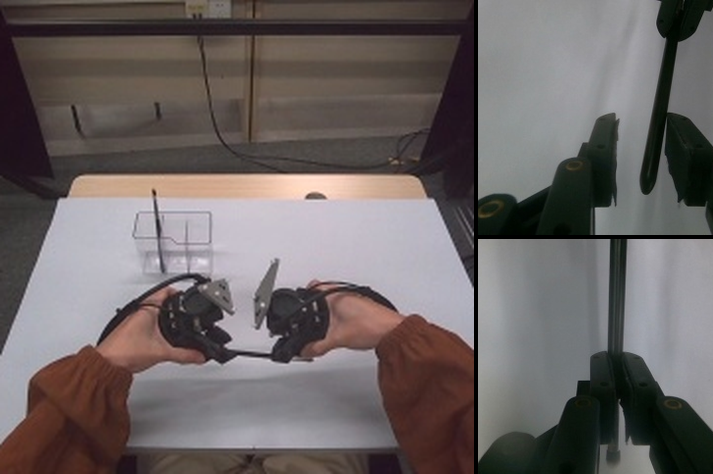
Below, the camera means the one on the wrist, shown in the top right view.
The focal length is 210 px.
Prompt: How far away does the pen at <660, 111> sit from the point where this was shot?
Response: about 8.9 centimetres

Prompt: whats closer to the camera the surface at <625, 182> or the surface at <662, 107>
Response: the surface at <662, 107>

Prompt: Give me the depth of the surface at <521, 20>.
Response: about 18.7 centimetres

Prompt: Quick one: depth of the surface at <709, 41>?
Response: about 18.0 centimetres

Prompt: 12 centimetres — is the surface at <535, 93> closer than that to the camera?
Response: no

